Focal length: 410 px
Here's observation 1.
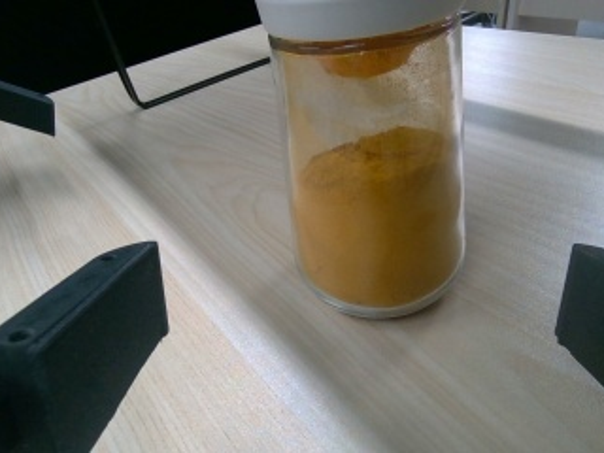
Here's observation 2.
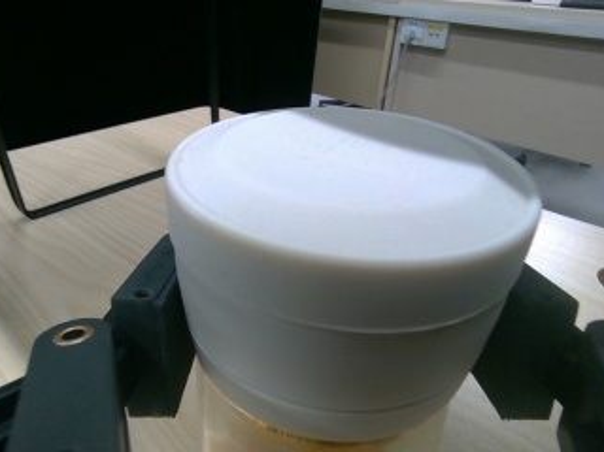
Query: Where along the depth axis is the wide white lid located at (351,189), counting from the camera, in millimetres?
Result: 66 mm
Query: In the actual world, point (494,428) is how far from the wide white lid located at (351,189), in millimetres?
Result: 153 mm
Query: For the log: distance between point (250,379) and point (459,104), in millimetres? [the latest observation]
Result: 1520 mm
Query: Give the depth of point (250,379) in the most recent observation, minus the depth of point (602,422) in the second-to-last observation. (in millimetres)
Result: -38 mm
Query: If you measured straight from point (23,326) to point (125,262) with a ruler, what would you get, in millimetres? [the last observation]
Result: 62 mm
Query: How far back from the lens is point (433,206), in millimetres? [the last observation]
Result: 63 mm
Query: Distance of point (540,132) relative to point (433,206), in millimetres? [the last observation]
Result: 1470 mm
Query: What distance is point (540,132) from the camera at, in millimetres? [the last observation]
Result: 1309 mm
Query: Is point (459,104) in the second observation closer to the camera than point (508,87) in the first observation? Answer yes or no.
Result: no
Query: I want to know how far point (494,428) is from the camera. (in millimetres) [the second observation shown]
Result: 169 mm
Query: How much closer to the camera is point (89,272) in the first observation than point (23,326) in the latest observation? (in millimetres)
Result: 116 mm
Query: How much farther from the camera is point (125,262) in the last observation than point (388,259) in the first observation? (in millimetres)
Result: 107 mm
